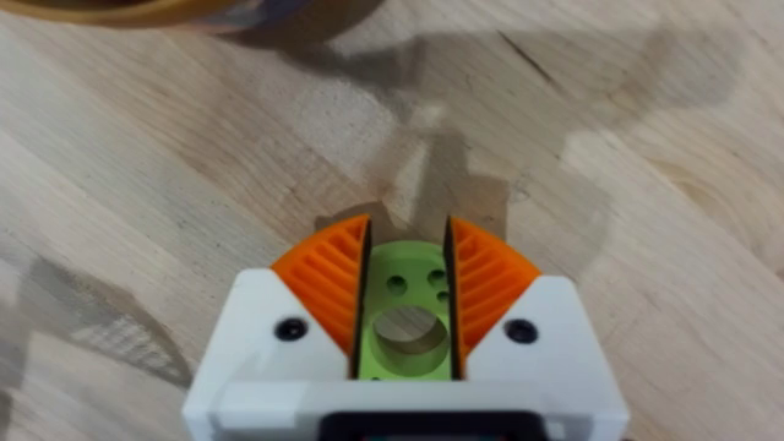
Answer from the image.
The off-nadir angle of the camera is 16 deg.
